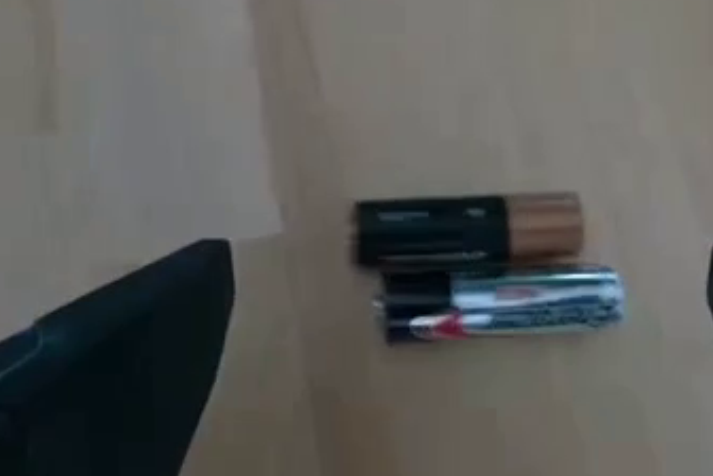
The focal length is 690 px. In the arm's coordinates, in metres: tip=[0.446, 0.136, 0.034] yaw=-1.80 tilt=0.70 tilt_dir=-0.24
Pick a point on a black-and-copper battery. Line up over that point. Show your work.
Black-and-copper battery: at (467, 228)
Where the gripper would land: (450, 293)
Error right in the image ≈ 0.004 m
Error up in the image ≈ 0.013 m
Image right, in the arm's axes = (cos(yaw), sin(yaw)) = (cos(-1.80), sin(-1.80)) = (-0.227, -0.974)
Image up, in the arm's axes = (-sin(yaw), cos(yaw)) = (0.974, -0.227)
Move = error right * image right + error up * image up = 0.004 * (-0.227, -0.974) + 0.013 * (0.974, -0.227) = (0.012, -0.007) m
New position = tip + move = (0.446, 0.136) + (0.012, -0.007) = (0.458, 0.129) m
Length of the move = sqrt(0.012^2 + (-0.007)^2) = 0.014 m
Lined up before moving (within 0.02 m)? 0.014 < 0.02, so yes
